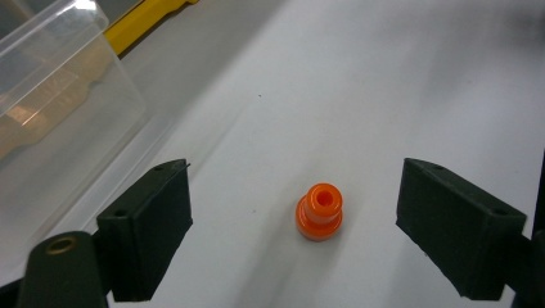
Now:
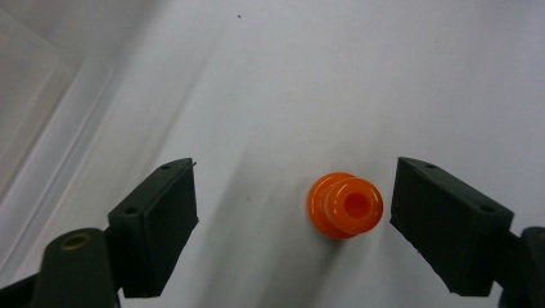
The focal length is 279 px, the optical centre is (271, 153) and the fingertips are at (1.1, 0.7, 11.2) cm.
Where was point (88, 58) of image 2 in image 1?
[157, 113]
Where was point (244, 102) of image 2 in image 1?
[258, 146]
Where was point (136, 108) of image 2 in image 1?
[183, 146]
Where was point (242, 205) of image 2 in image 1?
[249, 216]
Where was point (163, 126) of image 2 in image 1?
[200, 158]
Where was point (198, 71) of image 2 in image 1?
[229, 126]
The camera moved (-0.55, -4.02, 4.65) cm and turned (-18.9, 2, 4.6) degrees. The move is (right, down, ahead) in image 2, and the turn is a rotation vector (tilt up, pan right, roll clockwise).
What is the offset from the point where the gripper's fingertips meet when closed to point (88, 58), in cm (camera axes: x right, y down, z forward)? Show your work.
In image 1: (157, 113)
Lens distortion: small
Without the rotation = (157, 113) rotated by (18.9, -2, -4.6) degrees = (125, 21)
Parallax in x = 125 − 88 = 37 px
Pixels from centre = 125 − 271 = -146 px
Depth = (focal length × move right − pixels from centre × move ahead) ÷ parallax = (279 × (-0.55) − (-146) × 4.65) ÷ 37 = (-153.45 − (-678.9)) ÷ 37 = 525.45 ÷ 37 = 14.2 cm
Right of the camera = (x − centre x) × depth ÷ focal length = (88 − 271) × 14.2 ÷ 279 = -9.3 cm
Down from the camera = (y − centre y) × depth ÷ focal length = (58 − 153) × 14.2 ÷ 279 = -4.8 cm
From the fingertips = (right, down, depth) − fingertips = (-9.3, -4.8, 14.2) − (1.1, 0.7, 11.2) = (-10.4, -5.5, 3.0) cm
Between the fingers? no
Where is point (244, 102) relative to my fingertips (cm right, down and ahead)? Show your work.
In image 1: (258, 146)
Lens distortion: small
Without the rotation = (258, 146) rotated by (18.9, -2, -4.6) degrees = (243, 51)
Parallax in y = 51 − 102 = -51 px
Pixels from centre = 51 − 153 = -102 px
Depth = (focal length × move down − pixels from centre × move ahead) ÷ parallax = (279 × (-4.02) − (-102) × 4.65) ÷ (-51) = (-1121.58 − (-474.3)) ÷ (-51) = -647.28 ÷ (-51) = 12.7 cm
Right of the camera = (x − centre x) × depth ÷ focal length = (244 − 271) × 12.7 ÷ 279 = -1.2 cm
Down from the camera = (y − centre y) × depth ÷ focal length = (102 − 153) × 12.7 ÷ 279 = -2.3 cm
From the fingertips = (right, down, depth) − fingertips = (-1.2, -2.3, 12.7) − (1.1, 0.7, 11.2) = (-2.3, -3.0, 1.5) cm
Between the fingers? no
